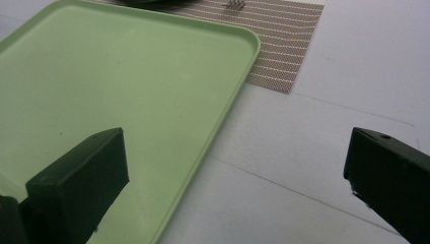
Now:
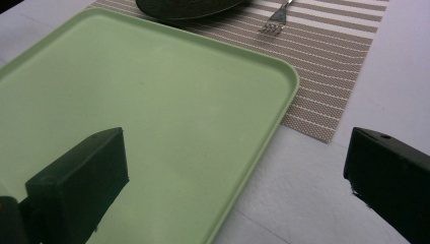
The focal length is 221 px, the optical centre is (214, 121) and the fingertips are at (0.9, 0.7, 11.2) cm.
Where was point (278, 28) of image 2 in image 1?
[241, 3]
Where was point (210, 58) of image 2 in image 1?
[181, 34]
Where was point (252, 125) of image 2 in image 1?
[220, 86]
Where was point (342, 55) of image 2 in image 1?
[298, 21]
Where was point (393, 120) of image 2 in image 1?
[342, 69]
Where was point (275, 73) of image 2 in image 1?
[239, 41]
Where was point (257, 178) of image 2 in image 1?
[228, 129]
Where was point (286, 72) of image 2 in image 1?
[249, 38]
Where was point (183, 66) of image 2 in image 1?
[156, 43]
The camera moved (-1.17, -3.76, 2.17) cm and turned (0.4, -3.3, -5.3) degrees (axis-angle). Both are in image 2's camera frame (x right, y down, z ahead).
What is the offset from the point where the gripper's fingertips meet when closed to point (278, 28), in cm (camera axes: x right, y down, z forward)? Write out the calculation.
In image 1: (241, 3)
Lens distortion: small
Without the rotation = (241, 3) rotated by (-0.4, 3.3, 5.3) degrees = (265, 7)
Parallax in y = 7 - 28 = -21 px
Pixels from centre = 7 - 121 = -114 px
Depth = (focal length × move down - pixels from centre × move ahead) / parallax = (221 × (-3.76) - (-114) × 2.17) / (-21) = (-830.96 - (-247.38)) / (-21) = -583.58 / (-21) = 27.8 cm
Right of the camera = (x - centre x) × depth / focal length = (278 - 214) × 27.8 / 221 = 8.1 cm
Down from the camera = (y - centre y) × depth / focal length = (28 - 121) × 27.8 / 221 = -11.7 cm
Offset = (right, down, depth) - fingertips = (8.1, -11.7, 27.8) - (0.9, 0.7, 11.2) = (7.2, -12.4, 16.6) cm
Is that point where the fingertips would close? no
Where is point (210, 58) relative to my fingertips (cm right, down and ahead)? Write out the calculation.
In image 1: (181, 34)
Lens distortion: small
Without the rotation = (181, 34) rotated by (-0.4, 3.3, 5.3) degrees = (202, 34)
Parallax in y = 34 - 58 = -24 px
Pixels from centre = 34 - 121 = -87 px
Depth = (focal length × move down - pixels from centre × move ahead) / parallax = (221 × (-3.76) - (-87) × 2.17) / (-24) = (-830.96 - (-188.79)) / (-24) = -642.17 / (-24) = 26.8 cm
Right of the camera = (x - centre x) × depth / focal length = (210 - 214) × 26.8 / 221 = -0.5 cm
Down from the camera = (y - centre y) × depth / focal length = (58 - 121) × 26.8 / 221 = -7.6 cm
Offset = (right, down, depth) - fingertips = (-0.5, -7.6, 26.8) - (0.9, 0.7, 11.2) = (-1.4, -8.3, 15.6) cm
Is that point where the fingertips would close? no
